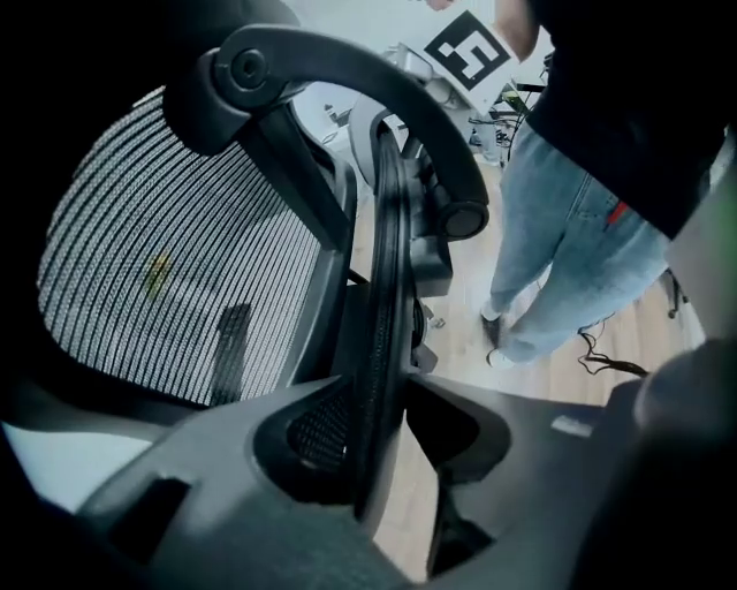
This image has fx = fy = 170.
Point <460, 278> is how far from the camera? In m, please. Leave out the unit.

1.069

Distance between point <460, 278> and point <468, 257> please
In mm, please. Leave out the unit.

176

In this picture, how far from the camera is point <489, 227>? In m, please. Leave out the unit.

1.136

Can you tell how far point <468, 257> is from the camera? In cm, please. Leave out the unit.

110.3

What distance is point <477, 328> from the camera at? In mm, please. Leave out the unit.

917

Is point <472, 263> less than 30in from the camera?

Nope.

